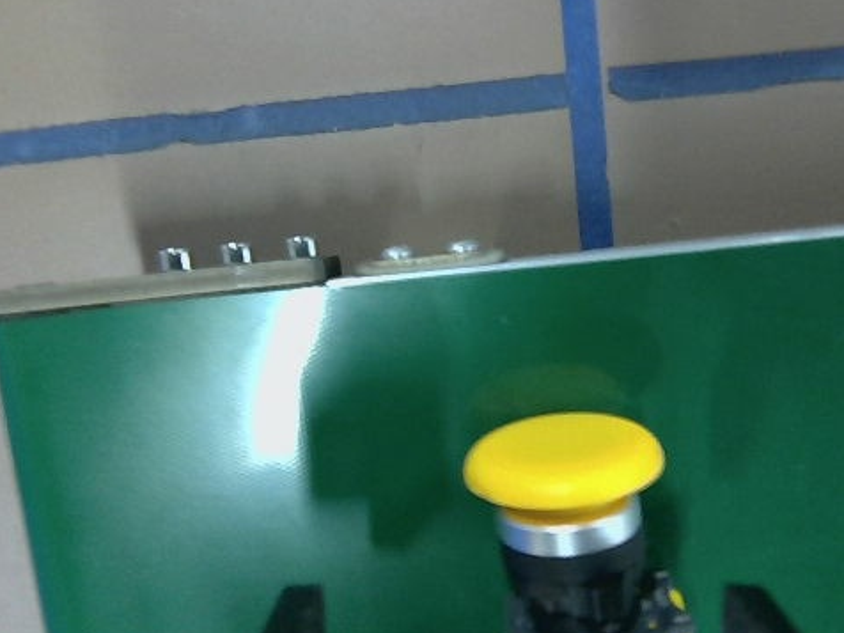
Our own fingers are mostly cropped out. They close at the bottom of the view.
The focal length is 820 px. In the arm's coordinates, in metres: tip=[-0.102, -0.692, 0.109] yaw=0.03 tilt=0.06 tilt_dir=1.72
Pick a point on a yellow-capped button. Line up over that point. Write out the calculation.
Yellow-capped button: pixel (562, 463)
Where the gripper would land: (530, 596)
Error right in the picture ≈ 0.007 m
Error up in the picture ≈ 0.027 m
Picture right, in the arm's axes = (cos(yaw), sin(yaw)) = (cos(0.03), sin(0.03)) = (1.000, 0.030)
Picture up, in the arm's axes = (-sin(yaw), cos(yaw)) = (-0.030, 1.000)
Move = error right * picture right + error up * picture up = 0.007 * (1.000, 0.030) + 0.027 * (-0.030, 1.000) = (0.006, 0.027) m
New position = tip + move = (-0.102, -0.692) + (0.006, 0.027) = (-0.096, -0.665) m
Length of the move = sqrt(0.006^2 + 0.027^2) = 0.028 m
Already lined up (within 0.02 m)? 0.028 >= 0.02, so no
